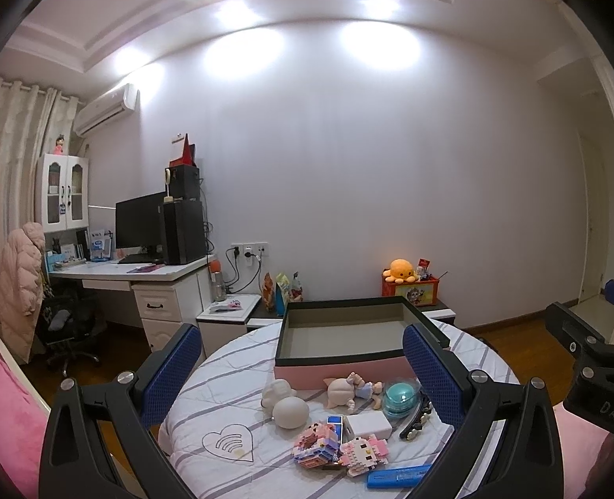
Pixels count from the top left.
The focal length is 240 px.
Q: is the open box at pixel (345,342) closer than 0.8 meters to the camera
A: yes
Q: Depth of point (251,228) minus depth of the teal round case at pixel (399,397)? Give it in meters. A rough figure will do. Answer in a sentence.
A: Point (251,228) is farther from the camera than the teal round case at pixel (399,397) by 1.3 meters.
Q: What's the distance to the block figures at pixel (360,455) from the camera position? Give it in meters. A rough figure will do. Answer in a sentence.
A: The scene depth at the block figures at pixel (360,455) is 0.2 meters.
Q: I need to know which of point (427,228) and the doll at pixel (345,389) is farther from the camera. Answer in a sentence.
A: In this photo, of point (427,228) and the doll at pixel (345,389), the more distant one is point (427,228).
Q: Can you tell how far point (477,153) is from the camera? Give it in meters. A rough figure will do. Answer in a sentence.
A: Point (477,153) is at a depth of 1.4 meters.
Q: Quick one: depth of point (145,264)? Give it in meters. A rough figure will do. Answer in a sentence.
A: The camera sees point (145,264) at a depth of 1.3 meters.
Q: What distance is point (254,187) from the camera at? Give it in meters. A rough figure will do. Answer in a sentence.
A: Point (254,187) is at a depth of 1.5 meters.
